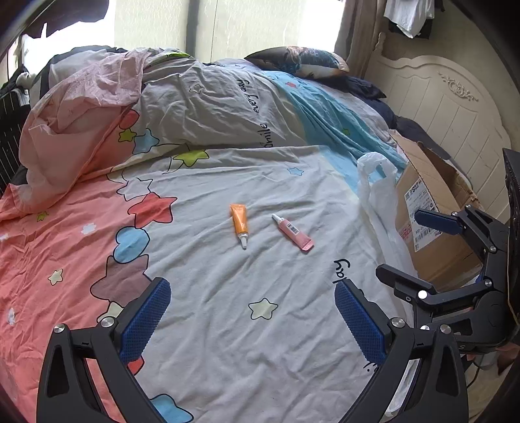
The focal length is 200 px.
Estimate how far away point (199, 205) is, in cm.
30.5
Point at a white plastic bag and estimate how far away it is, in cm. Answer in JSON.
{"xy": [379, 195], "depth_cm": 32.5}
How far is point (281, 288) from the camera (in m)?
0.239
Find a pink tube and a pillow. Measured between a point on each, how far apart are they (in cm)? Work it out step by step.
Pink tube: at (294, 233), depth ≈ 28.4 cm
Pillow: at (299, 61), depth ≈ 55.1 cm
Offset across the image ≈ 62.6 cm
Depth offset = 55.1 - 28.4 = 26.7 cm
Distance = sqrt(offset across the image^2 + depth offset^2) = sqrt(62.6^2 + 26.7^2) = 68.1 cm
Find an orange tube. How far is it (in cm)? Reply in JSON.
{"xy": [240, 224], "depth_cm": 28.0}
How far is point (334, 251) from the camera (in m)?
0.283
